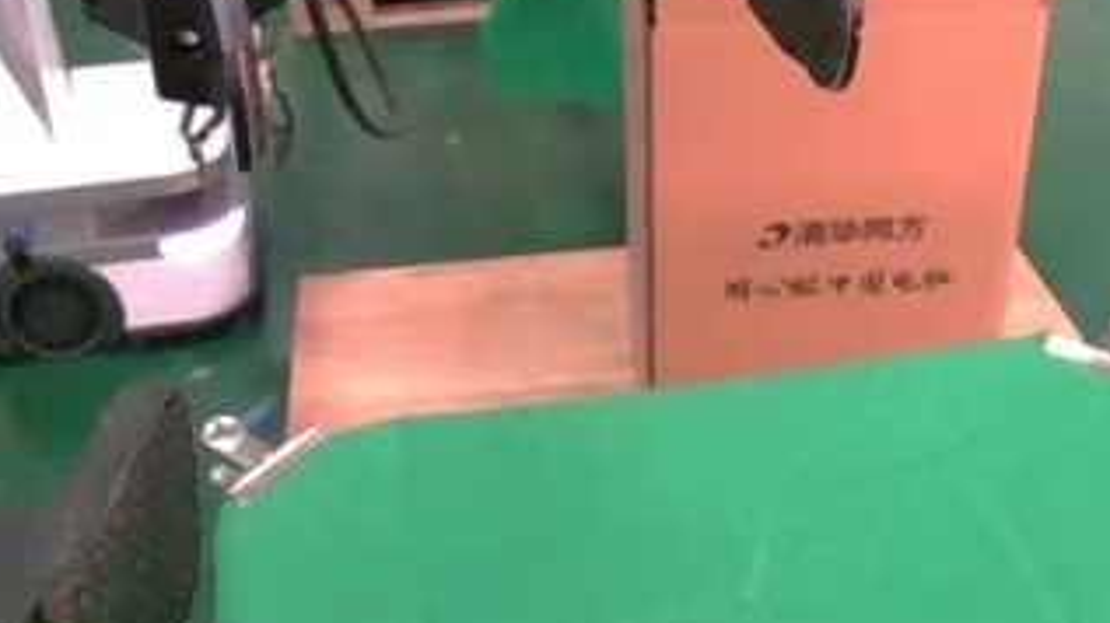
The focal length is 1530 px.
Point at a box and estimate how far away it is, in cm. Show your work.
Pixel: (817, 201)
Edge pixels: (628, 87), (1038, 87)
Apparent size = 1038 - 628 = 410 px
Actual size ≈ 41.3 cm
Distance = focal length * actual size / apparent size = 1530 * 41.3 / 410 = 154.1 cm
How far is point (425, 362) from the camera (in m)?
2.159
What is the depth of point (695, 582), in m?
0.821
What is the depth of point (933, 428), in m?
0.910
